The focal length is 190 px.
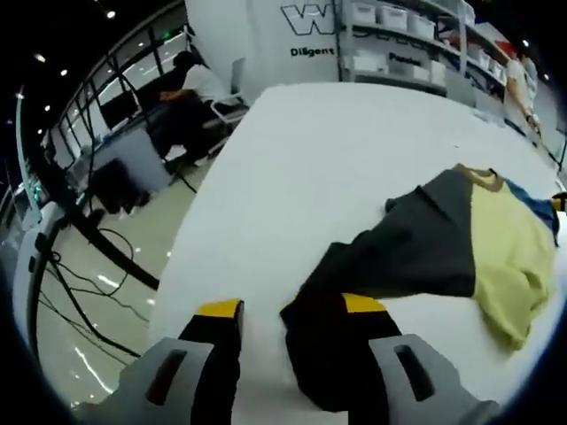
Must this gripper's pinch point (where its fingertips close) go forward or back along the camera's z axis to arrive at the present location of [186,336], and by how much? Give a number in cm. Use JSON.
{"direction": "back", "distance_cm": 6.3}

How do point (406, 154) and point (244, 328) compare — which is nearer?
point (244, 328)

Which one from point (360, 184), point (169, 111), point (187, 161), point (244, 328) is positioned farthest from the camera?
point (187, 161)

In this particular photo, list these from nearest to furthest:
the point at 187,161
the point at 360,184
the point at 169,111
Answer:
1. the point at 360,184
2. the point at 169,111
3. the point at 187,161

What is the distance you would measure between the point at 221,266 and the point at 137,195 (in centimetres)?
212.1

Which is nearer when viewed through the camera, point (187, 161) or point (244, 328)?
point (244, 328)

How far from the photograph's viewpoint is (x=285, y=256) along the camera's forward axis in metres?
0.165

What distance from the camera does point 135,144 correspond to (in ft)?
3.946

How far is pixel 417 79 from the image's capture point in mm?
1298

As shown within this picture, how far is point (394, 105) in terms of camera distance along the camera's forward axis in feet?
1.389

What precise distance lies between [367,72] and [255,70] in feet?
4.251

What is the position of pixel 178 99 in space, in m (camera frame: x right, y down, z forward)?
(-0.982, -1.015, 1.264)

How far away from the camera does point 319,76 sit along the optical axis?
187.3 cm

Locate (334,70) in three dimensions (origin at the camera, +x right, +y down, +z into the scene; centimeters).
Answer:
(58.5, -176.0, 179.7)

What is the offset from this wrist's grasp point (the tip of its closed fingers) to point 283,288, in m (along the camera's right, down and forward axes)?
(0.000, 0.012, 0.021)

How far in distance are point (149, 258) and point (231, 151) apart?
1315 mm

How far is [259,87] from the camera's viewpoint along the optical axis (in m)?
1.960

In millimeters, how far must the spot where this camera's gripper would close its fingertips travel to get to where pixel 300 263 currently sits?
38

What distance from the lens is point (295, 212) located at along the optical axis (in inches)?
7.84

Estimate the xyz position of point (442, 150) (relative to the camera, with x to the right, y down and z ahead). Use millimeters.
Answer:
(297, -119, 253)

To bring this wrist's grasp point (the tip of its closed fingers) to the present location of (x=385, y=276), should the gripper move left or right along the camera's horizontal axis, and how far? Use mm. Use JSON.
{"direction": "right", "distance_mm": 76}

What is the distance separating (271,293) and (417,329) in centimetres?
12.7

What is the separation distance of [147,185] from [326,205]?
78.34 inches

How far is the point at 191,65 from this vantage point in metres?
1.166

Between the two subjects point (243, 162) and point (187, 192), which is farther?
point (187, 192)

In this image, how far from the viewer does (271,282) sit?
150 mm

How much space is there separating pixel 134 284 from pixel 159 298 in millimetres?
1401
